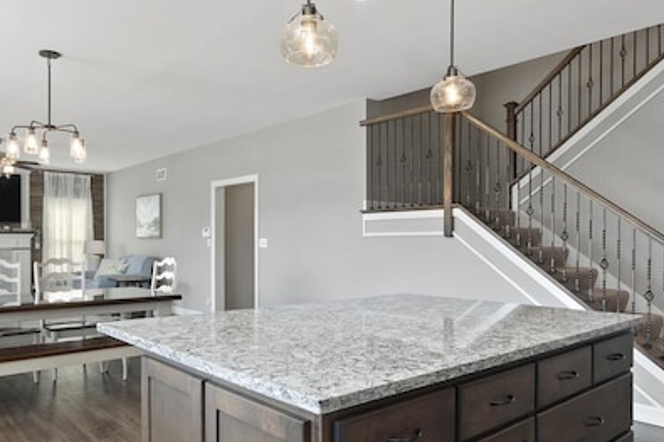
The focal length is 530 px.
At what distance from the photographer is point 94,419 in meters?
3.31

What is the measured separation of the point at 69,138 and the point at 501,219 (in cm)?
584

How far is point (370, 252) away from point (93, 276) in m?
6.23

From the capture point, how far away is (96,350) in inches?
137

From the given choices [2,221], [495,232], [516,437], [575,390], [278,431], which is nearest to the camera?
[278,431]

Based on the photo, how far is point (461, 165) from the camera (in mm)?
6528

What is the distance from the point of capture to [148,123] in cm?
646

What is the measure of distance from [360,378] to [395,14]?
2.87 meters

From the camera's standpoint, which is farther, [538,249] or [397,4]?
[538,249]

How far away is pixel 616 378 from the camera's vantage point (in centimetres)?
209

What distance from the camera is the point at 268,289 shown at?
21.8 ft

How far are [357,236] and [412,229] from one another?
2.54ft

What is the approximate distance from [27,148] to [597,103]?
5.34 meters

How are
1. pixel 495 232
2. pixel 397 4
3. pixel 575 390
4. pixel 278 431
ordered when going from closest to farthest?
pixel 278 431 < pixel 575 390 < pixel 397 4 < pixel 495 232

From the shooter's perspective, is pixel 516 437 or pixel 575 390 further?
pixel 575 390

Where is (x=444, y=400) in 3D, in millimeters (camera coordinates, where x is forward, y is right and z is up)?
(1306, 276, -448)

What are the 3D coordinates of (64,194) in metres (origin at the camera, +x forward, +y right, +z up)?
(9.97, -5.25, 0.52)

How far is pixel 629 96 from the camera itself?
4908 millimetres

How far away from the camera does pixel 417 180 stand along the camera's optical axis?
19.6 ft

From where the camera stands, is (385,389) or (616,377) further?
(616,377)

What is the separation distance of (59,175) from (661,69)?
9.59 meters

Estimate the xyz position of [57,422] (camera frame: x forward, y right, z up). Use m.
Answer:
(3.23, -1.78, -1.31)

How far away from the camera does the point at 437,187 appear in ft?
19.9
